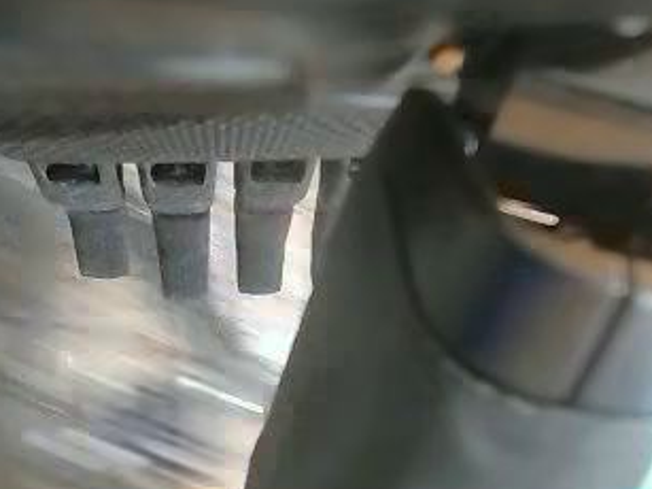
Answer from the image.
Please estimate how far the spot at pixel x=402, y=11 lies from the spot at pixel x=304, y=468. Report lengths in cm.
approx 4 cm
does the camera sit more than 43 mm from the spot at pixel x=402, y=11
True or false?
true
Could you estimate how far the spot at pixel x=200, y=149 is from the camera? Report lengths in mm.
It's roughly 87 mm from the lens.
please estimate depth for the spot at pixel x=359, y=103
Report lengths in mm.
It's about 70 mm away.
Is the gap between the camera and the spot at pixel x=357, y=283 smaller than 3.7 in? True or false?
true
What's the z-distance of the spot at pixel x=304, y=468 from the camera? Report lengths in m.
The depth is 0.07 m.
